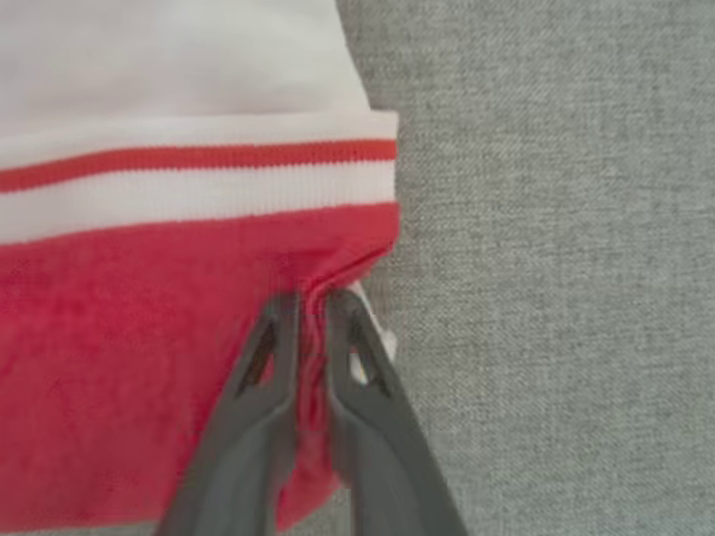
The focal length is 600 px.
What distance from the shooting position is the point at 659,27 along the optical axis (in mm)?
122

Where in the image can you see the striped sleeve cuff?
(41, 185)

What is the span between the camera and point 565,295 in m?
0.12

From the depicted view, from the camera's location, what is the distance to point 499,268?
0.12 meters

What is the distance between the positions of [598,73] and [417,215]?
0.150 feet

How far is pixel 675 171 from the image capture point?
12.3 centimetres

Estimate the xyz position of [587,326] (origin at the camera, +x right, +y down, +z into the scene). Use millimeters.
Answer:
(47, 12, 123)

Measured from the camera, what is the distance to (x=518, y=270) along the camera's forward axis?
4.72 inches

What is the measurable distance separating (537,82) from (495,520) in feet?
0.29

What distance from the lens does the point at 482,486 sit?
0.402 feet

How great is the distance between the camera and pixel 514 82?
0.12m

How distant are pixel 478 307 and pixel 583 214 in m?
0.03

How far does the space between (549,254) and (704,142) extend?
0.130 ft

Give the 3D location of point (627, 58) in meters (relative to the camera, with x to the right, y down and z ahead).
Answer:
(0.053, -0.041, 0.121)

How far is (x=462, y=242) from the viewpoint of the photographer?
0.387 feet
